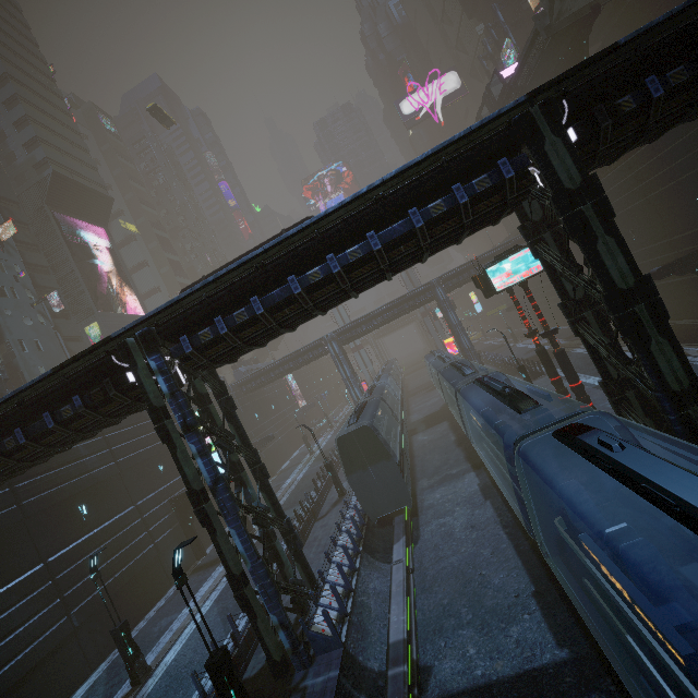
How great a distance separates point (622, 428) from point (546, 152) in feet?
42.3

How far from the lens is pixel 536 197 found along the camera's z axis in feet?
34.0

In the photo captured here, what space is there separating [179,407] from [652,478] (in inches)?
455

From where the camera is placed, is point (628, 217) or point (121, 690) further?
point (628, 217)

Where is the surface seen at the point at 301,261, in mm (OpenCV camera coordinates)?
(-1411, -2612, 10383)

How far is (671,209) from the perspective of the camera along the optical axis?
73.1ft

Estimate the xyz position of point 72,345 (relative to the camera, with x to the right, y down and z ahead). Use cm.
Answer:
(-3260, -45, 4116)

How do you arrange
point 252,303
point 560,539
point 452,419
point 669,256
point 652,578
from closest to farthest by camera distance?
point 652,578 < point 560,539 < point 252,303 < point 669,256 < point 452,419

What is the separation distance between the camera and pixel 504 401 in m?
10.5

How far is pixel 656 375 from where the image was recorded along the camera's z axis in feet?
30.2

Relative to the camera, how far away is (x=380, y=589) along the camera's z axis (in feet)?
47.0

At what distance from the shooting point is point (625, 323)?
9203 millimetres

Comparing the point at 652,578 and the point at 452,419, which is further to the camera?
the point at 452,419

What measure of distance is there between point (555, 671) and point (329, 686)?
6.10 metres

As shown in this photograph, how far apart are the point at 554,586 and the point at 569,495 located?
22.4ft

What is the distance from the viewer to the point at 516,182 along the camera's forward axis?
10008 millimetres

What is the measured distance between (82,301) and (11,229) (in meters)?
10.7

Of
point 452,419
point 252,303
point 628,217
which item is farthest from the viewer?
point 452,419

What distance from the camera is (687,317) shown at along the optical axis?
25.2 metres

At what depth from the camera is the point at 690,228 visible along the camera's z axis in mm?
21609

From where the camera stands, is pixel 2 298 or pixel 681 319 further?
pixel 2 298

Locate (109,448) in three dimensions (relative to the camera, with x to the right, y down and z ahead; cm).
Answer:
(-1622, 676, 2364)

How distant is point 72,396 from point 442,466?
20782 mm
